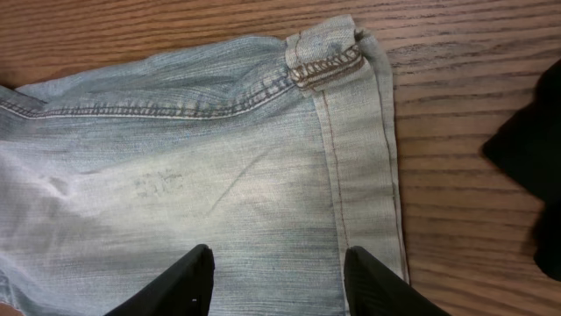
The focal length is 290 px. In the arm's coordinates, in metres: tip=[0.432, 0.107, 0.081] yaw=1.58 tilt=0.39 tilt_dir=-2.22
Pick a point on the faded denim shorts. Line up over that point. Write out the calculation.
Faded denim shorts: at (215, 145)
Going straight down, the gripper lands at: (319, 193)
Error right in the image ≈ -0.065 m
Error up in the image ≈ 0.026 m
Image right, in the arm's axes = (cos(yaw), sin(yaw)) = (cos(1.58), sin(1.58)) = (-0.009, 1.000)
Image up, in the arm's axes = (-sin(yaw), cos(yaw)) = (-1.000, -0.009)
Move = error right * image right + error up * image up = -0.065 * (-0.009, 1.000) + 0.026 * (-1.000, -0.009) = (-0.025, -0.065) m
Target = tip + move = (0.432, 0.107) + (-0.025, -0.065) = (0.407, 0.042) m
Length of the move = sqrt((-0.025)^2 + (-0.065)^2) = 0.070 m
Already lined up (within 0.02 m)? 0.070 >= 0.02, so no
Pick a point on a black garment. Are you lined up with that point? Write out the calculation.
Black garment: at (522, 149)
Going straight down, the gripper lands at: (319, 193)
Error right in the image ≈ 0.094 m
Error up in the image ≈ 0.030 m
Image right, in the arm's axes = (cos(yaw), sin(yaw)) = (cos(1.58), sin(1.58)) = (-0.009, 1.000)
Image up, in the arm's axes = (-sin(yaw), cos(yaw)) = (-1.000, -0.009)
Move = error right * image right + error up * image up = 0.094 * (-0.009, 1.000) + 0.030 * (-1.000, -0.009) = (-0.031, 0.094) m
Target = tip + move = (0.432, 0.107) + (-0.031, 0.094) = (0.401, 0.201) m
Length of the move = sqrt((-0.031)^2 + 0.094^2) = 0.099 m
Lined up (within 0.02 m)? 0.099 >= 0.02, so no
